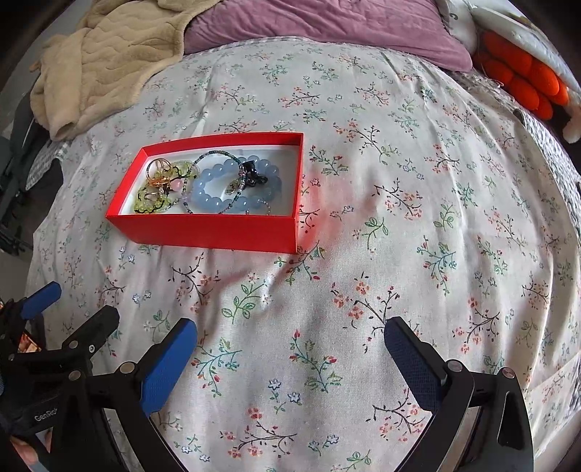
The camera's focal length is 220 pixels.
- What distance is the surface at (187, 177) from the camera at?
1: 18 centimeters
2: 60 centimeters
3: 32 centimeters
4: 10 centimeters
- 1
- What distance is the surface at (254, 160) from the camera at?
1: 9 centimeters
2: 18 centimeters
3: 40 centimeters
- 2
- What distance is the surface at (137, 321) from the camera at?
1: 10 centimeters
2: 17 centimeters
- 2
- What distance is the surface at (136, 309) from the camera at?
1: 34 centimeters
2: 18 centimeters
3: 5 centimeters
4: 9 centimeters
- 2
